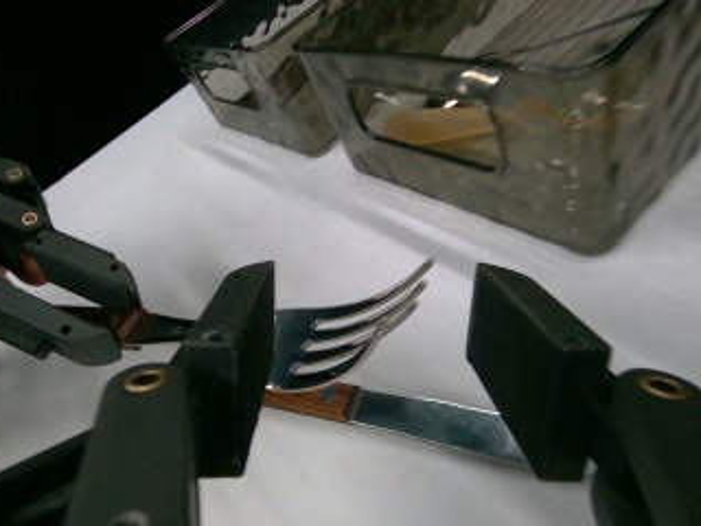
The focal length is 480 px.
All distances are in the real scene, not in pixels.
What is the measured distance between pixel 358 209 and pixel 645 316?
13.9cm

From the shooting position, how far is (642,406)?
0.063m

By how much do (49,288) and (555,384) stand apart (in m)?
0.330

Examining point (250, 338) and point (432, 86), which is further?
point (432, 86)

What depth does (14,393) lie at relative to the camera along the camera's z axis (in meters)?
0.265

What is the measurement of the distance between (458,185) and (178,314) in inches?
6.29

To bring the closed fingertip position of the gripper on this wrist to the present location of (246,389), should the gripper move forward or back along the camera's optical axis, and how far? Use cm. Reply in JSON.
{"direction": "back", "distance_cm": 3.7}

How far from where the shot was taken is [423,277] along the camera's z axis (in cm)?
20.3

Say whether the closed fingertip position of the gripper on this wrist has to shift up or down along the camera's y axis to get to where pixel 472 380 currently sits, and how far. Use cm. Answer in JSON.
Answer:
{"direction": "down", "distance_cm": 3.1}

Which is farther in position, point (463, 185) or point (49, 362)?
point (49, 362)

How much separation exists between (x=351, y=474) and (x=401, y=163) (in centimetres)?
13.9

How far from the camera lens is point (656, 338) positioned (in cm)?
15.1

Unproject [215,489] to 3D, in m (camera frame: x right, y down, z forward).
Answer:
(-0.051, 0.085, 0.174)

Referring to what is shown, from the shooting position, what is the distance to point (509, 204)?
0.624ft

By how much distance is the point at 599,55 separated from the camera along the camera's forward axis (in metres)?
0.255

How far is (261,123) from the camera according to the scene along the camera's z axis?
323mm

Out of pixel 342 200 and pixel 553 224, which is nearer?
pixel 553 224

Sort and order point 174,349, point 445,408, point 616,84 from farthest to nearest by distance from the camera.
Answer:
point 174,349
point 445,408
point 616,84

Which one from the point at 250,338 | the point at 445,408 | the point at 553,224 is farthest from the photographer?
the point at 553,224

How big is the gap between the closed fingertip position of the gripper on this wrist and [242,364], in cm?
4.4

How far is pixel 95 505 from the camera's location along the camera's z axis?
46mm

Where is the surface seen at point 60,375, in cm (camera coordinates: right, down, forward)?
(-16.4, 6.4, 25.9)

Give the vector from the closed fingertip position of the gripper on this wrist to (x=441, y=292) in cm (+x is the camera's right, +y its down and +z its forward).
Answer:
(3.3, 0.3, 8.1)

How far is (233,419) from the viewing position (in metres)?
0.072

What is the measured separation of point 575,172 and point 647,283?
0.153 ft

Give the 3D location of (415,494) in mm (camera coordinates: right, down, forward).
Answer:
(20, 72, 147)

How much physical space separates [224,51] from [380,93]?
0.125 meters
